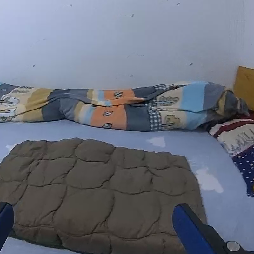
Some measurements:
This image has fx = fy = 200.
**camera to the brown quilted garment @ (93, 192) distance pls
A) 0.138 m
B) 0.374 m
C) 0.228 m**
B

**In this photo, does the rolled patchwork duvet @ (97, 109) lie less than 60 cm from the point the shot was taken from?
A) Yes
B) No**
B

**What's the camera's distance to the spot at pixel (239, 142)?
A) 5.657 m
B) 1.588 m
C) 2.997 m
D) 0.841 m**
D

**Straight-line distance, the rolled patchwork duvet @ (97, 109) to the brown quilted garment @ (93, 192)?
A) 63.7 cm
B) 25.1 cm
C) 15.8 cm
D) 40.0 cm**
A

